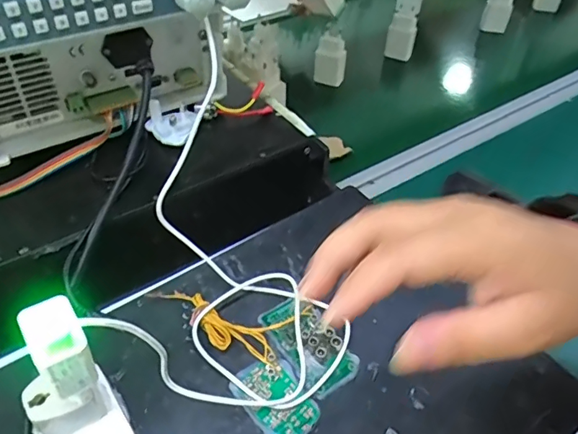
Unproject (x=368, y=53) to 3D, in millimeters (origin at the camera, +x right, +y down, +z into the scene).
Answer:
(191, -394, 1190)

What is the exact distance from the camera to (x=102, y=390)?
33.7 centimetres

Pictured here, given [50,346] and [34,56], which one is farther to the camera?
[34,56]

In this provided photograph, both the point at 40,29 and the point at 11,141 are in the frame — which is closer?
the point at 40,29

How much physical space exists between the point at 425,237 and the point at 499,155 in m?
0.511

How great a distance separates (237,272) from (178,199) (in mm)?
94

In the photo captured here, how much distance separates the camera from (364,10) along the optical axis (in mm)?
1048

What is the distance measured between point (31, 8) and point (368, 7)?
859 millimetres

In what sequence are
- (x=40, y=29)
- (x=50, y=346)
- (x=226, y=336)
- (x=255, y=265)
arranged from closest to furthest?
1. (x=50, y=346)
2. (x=40, y=29)
3. (x=226, y=336)
4. (x=255, y=265)

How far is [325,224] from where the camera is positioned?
0.498 m

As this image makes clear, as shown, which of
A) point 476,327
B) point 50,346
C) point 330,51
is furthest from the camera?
point 330,51

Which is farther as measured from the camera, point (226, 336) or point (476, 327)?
point (226, 336)

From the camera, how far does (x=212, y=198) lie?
1.405 feet

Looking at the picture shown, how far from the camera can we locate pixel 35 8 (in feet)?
1.004

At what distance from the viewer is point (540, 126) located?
631mm

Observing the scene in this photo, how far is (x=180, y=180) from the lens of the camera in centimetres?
40.6

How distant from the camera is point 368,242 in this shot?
8.04 inches

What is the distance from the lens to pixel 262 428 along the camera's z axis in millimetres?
357

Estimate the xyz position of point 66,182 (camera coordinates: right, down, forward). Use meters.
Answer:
(-0.188, -0.029, 0.417)

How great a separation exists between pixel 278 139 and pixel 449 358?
29.2cm

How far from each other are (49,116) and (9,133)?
3.3 centimetres

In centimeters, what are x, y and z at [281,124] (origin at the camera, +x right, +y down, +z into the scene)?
(-0.7, -8.8, 46.9)

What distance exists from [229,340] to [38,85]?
0.251m
